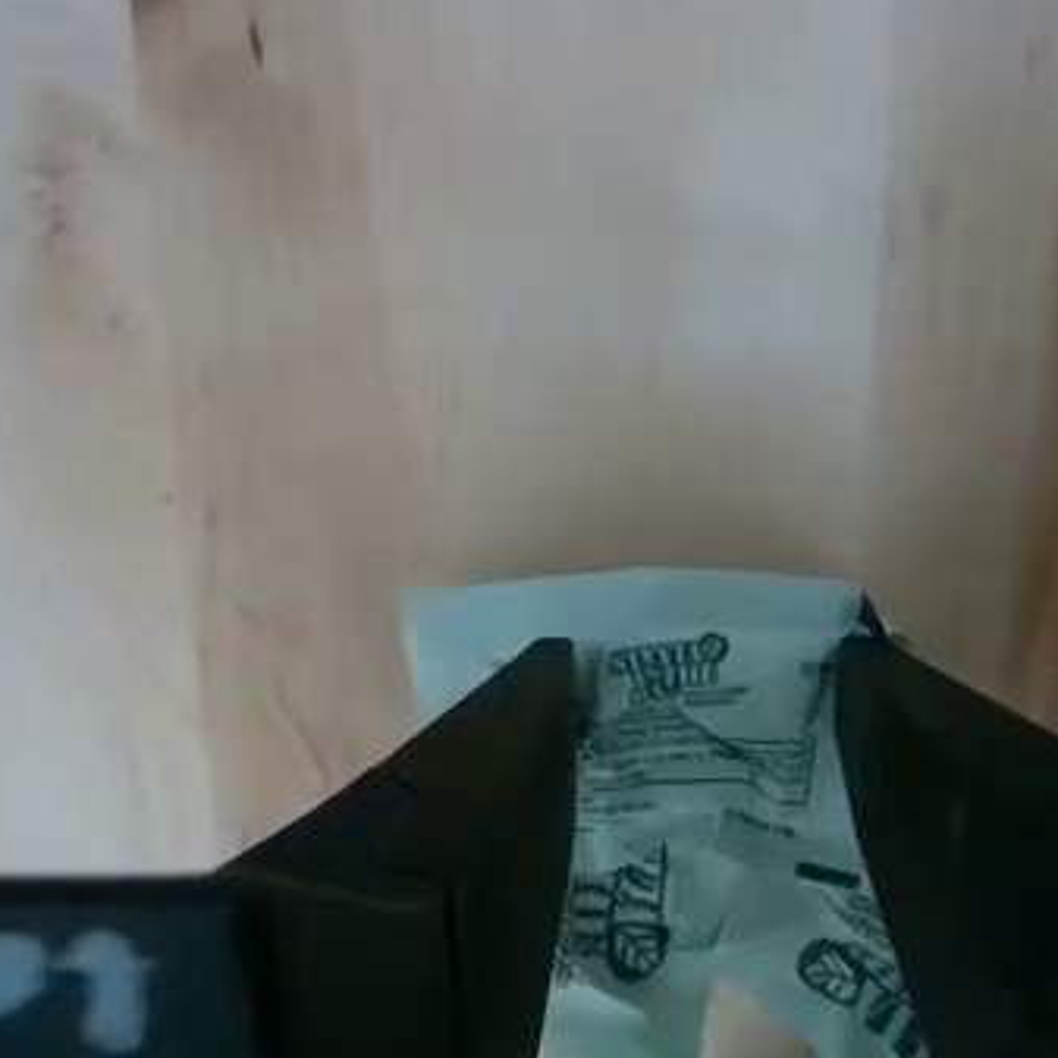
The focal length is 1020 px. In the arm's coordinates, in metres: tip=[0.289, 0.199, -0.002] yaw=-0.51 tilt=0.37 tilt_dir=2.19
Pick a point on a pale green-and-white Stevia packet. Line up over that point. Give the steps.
Pale green-and-white Stevia packet: at (720, 886)
Going straight down, the gripper lands at: (719, 686)
Gap right in the picture ≈ 0.001 m
Gap up in the picture ≈ -0.024 m
Picture right, in the arm's axes = (cos(yaw), sin(yaw)) = (cos(-0.51), sin(-0.51)) = (0.873, -0.488)
Picture up, in the arm's axes = (-sin(yaw), cos(yaw)) = (0.488, 0.873)
Move = gap right × picture right + gap up × picture up = 0.001 × (0.873, -0.488) + (-0.024) × (0.488, 0.873) = (-0.011, -0.021) m
New position = tip + move = (0.289, 0.199) + (-0.011, -0.021) = (0.278, 0.178) m
Length of the move = √((-0.011)² + (-0.021)²) = 0.024 m
Already lined up (within 0.02 m)? 0.024 ≥ 0.02, so no
